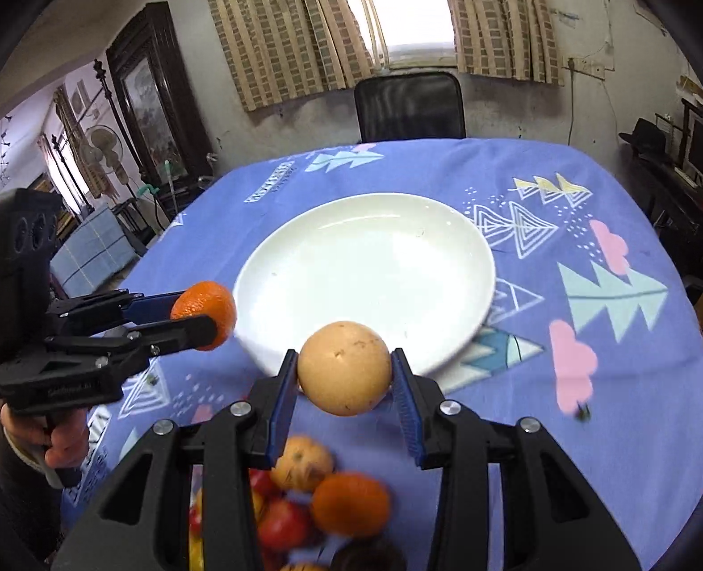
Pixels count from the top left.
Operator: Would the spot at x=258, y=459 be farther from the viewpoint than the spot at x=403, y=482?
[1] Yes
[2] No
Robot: 2
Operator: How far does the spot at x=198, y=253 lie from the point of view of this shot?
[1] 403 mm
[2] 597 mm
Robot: 1
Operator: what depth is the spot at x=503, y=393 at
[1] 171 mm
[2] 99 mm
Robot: 1
